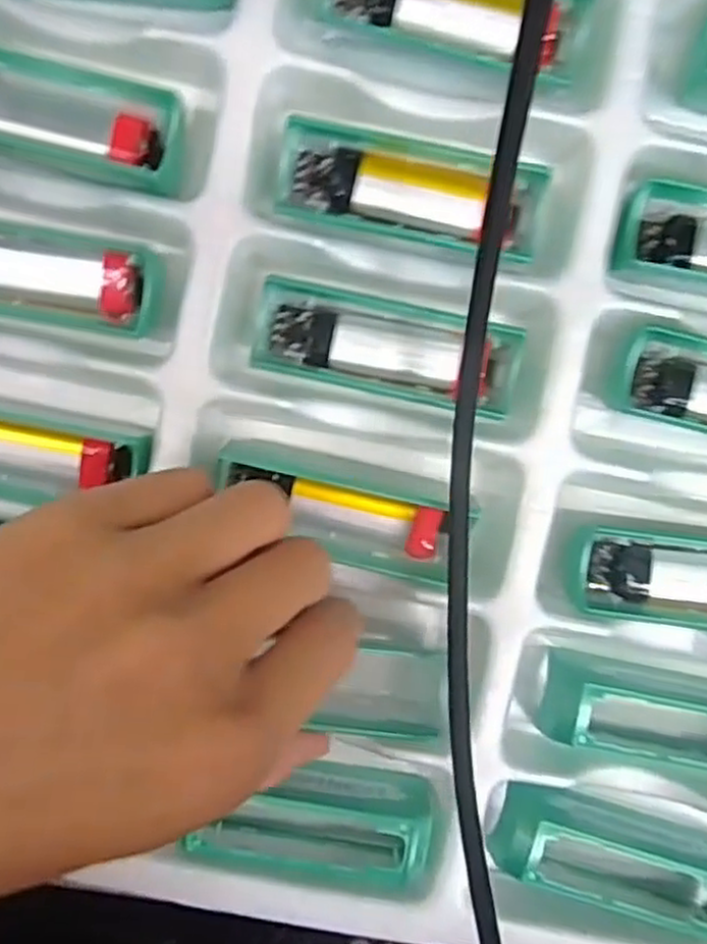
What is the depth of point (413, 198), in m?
0.218
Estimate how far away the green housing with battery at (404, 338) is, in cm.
22.9
